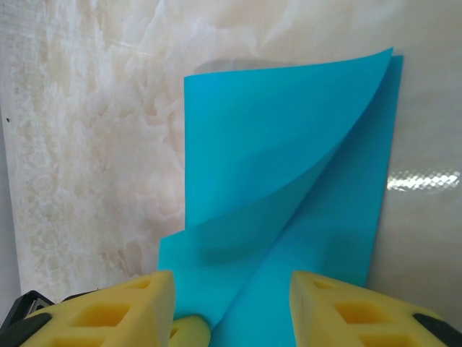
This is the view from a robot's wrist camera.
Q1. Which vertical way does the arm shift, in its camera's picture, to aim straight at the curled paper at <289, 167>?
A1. That's a move up.

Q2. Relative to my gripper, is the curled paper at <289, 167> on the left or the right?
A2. Right, that's it.

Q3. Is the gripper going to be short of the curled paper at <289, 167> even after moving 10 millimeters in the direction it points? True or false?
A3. True

